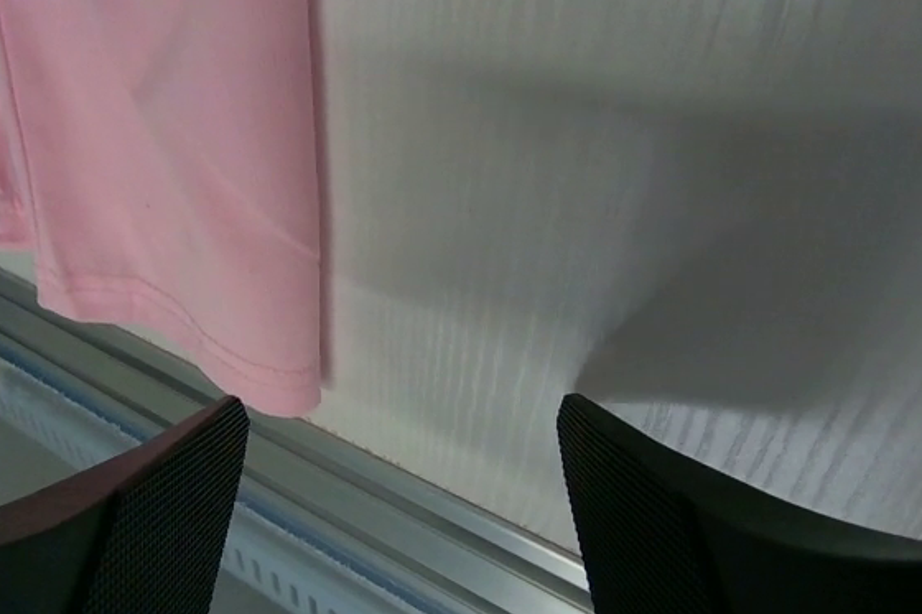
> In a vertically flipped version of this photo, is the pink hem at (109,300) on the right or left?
Left
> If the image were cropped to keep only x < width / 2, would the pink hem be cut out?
No
